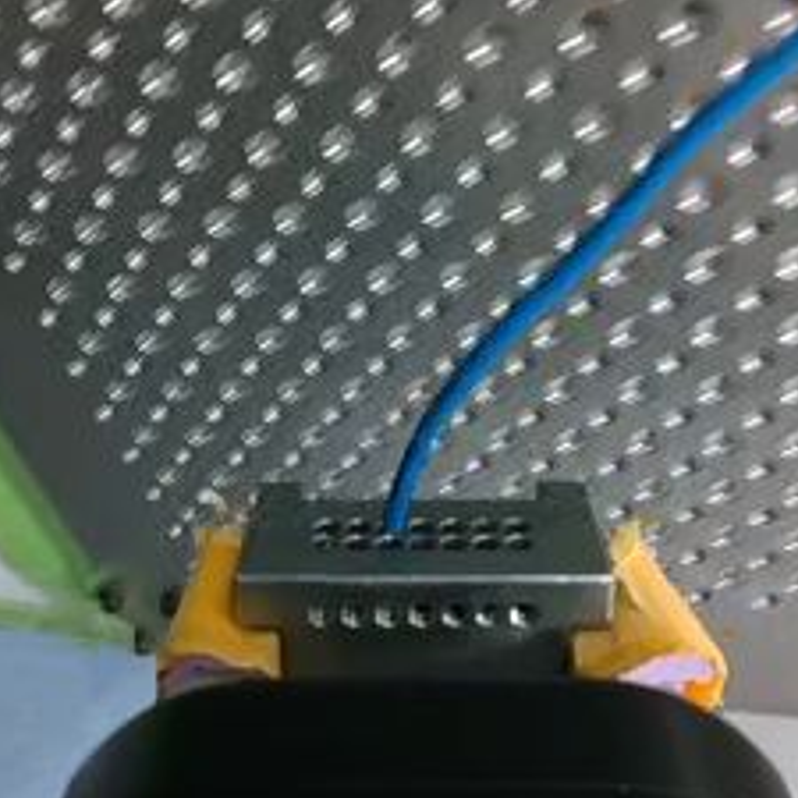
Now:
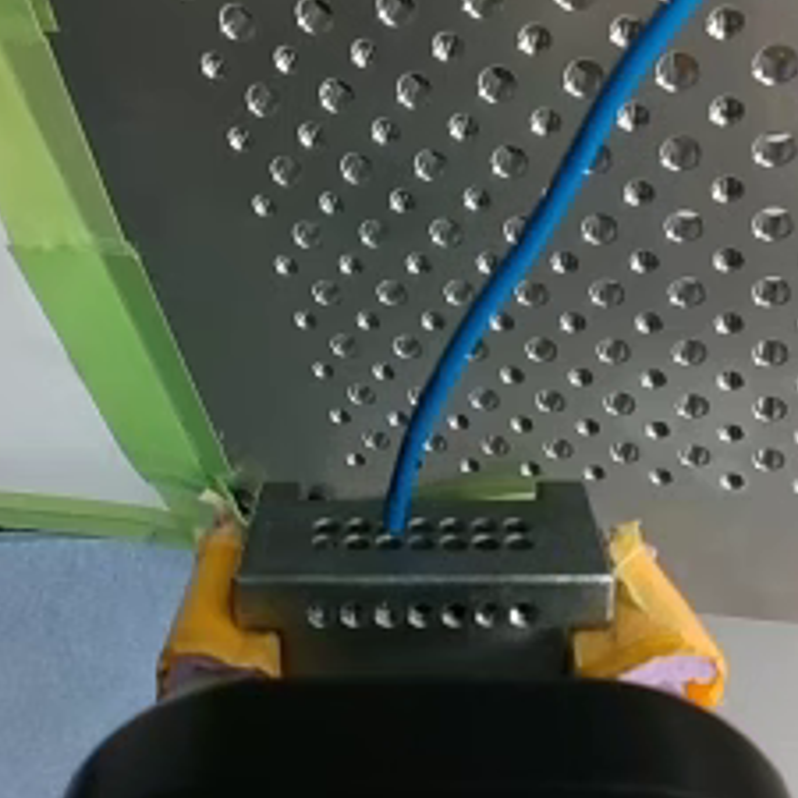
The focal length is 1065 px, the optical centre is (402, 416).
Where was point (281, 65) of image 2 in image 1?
[74, 265]
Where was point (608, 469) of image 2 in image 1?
hidden
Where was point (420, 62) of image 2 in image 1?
[185, 265]
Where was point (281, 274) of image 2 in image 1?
[106, 420]
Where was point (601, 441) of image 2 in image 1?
hidden
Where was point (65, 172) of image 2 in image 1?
out of view
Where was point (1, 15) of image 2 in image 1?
out of view
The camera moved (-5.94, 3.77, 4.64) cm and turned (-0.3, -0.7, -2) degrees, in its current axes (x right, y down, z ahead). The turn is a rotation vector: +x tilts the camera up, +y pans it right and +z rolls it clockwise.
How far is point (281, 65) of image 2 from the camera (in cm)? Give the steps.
In image 1: (74, 265)
Lens distortion: small
Corrected for the turn = (74, 265) rotated by (0.3, 0.7, 2) degrees = (93, 249)
Parallax in x = 93 − 281 = -188 px
Pixels from centre = 93 − 402 = -309 px
Depth = (focal length × move right − pixels from centre × move ahead) ÷ parallax = (1065 × (-5.94) − (-309) × 4.64) ÷ (-188) = (-6326.1 − (-1433.76)) ÷ (-188) = -4892.34 ÷ (-188) = 26.0 cm
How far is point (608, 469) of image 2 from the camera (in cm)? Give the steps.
In image 1: hidden, so can't triangulate
Estimated depth ≈ 33.5 cm
